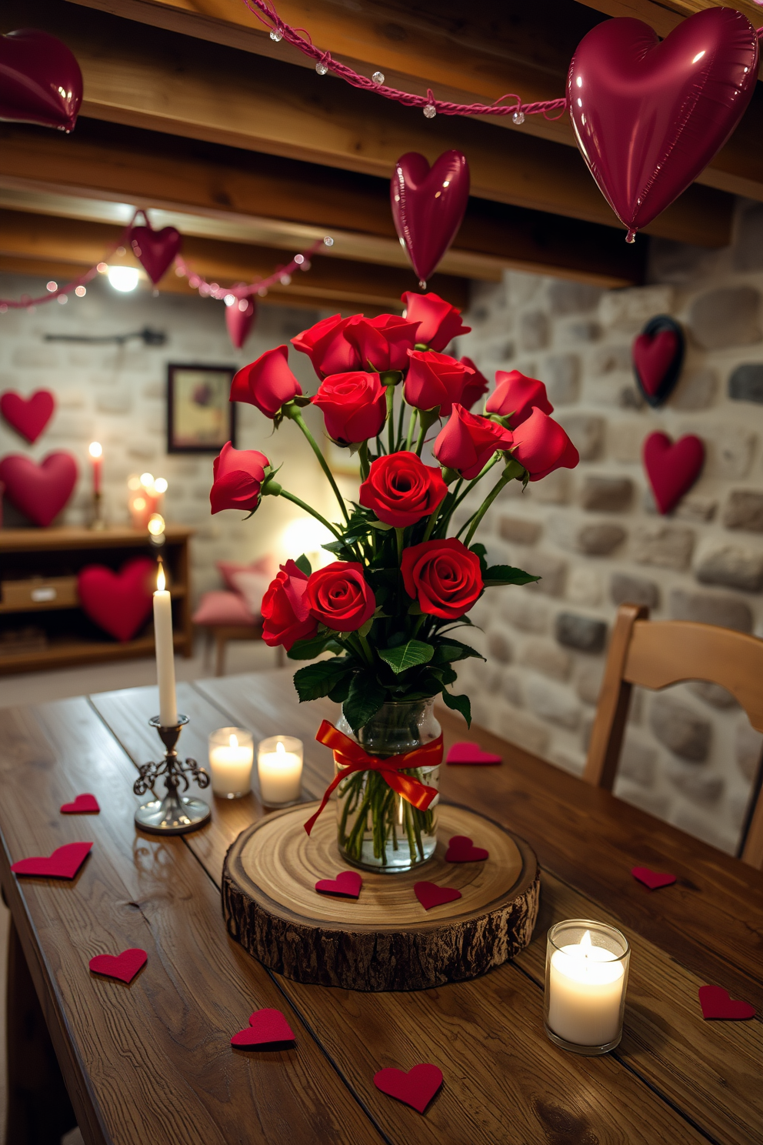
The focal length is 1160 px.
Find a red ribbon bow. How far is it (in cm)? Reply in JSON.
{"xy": [375, 764], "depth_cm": 108.6}
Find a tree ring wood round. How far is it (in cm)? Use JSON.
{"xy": [380, 908], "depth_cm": 107.1}
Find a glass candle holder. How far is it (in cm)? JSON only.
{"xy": [586, 986], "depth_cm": 94.3}
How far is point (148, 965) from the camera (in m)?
1.05
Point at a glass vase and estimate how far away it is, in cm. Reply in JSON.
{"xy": [377, 802], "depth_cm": 112.5}
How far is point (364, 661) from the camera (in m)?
1.09
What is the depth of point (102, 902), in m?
1.15
